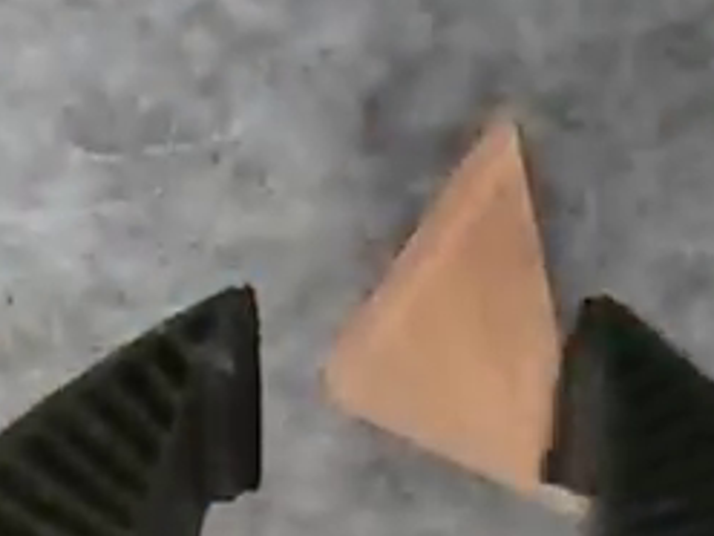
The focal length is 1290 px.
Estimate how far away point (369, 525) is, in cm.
15.1
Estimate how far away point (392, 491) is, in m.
0.149
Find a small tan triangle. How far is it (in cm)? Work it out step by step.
Location: (447, 358)
Edges: (365, 306), (555, 310)
Size in the image = sqrt((555 - 365)^2 + (310 - 306)^2) = 190 px
Physical size: about 2.0 cm
Distance = focal length * physical size / size in the image = 1290 * 2.0 / 190 = 13.6 cm
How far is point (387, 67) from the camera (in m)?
0.131
